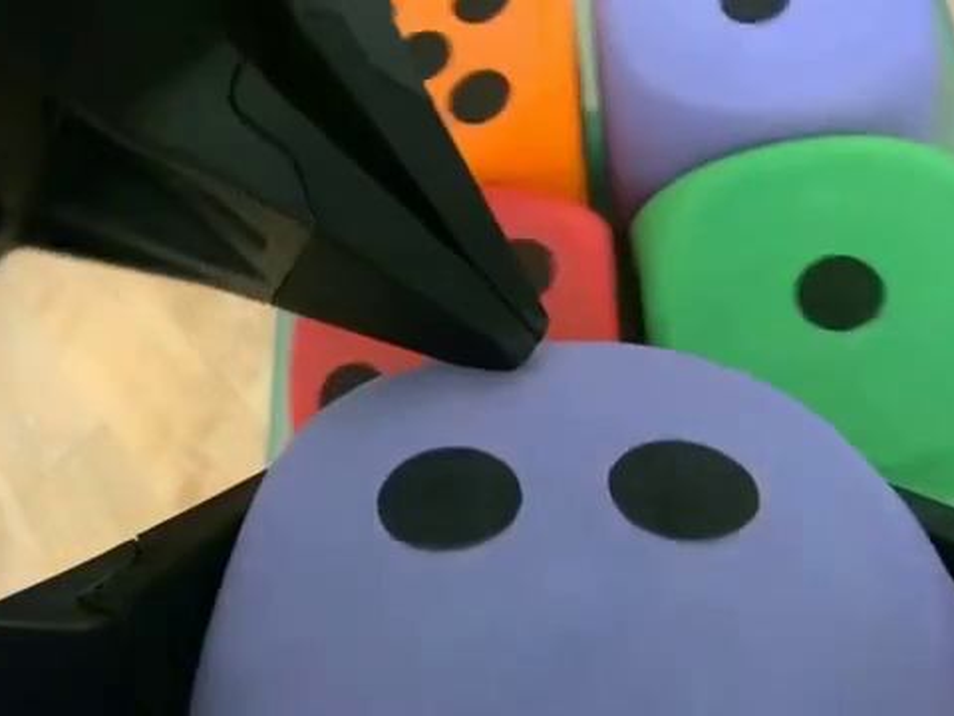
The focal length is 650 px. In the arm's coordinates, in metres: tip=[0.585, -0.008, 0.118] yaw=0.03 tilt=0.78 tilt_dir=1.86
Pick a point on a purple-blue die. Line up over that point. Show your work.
Purple-blue die: pixel (595, 547)
Where the gripper would land: (549, 476)
Gap right in the picture: about 0.011 m
Gap up in the picture: about -0.016 m
Picture right, in the arm's axes = (cos(yaw), sin(yaw)) = (cos(0.03), sin(0.03)) = (1.000, 0.030)
Picture up, in the arm's axes = (-sin(yaw), cos(yaw)) = (-0.030, 1.000)
Move = gap right * picture right + gap up * picture up = 0.011 * (1.000, 0.030) + (-0.016) * (-0.030, 1.000) = (0.011, -0.016) m
Goal = tip + move = (0.585, -0.008) + (0.011, -0.016) = (0.596, -0.024) m
Length of the move = sqrt(0.011^2 + (-0.016)^2) = 0.019 m
Already lined up (within 0.02 m)? 0.019 < 0.02, so yes
